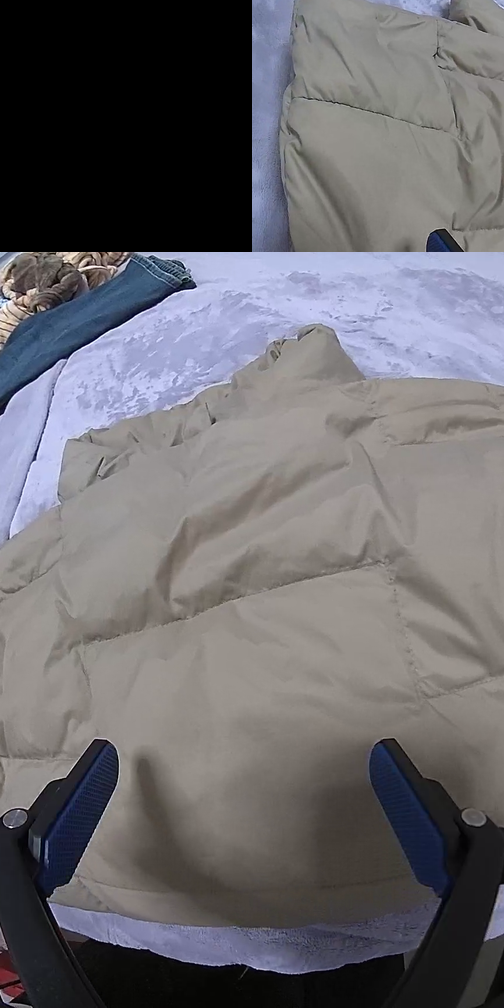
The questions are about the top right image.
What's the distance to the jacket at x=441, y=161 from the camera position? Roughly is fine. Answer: 16 cm.
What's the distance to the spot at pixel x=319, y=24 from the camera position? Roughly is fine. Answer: 15 cm.
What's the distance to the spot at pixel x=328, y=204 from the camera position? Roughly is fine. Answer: 12 cm.
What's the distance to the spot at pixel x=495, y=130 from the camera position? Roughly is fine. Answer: 17 cm.
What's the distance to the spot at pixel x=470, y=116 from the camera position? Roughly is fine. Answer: 17 cm.
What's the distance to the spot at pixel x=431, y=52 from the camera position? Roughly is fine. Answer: 18 cm.
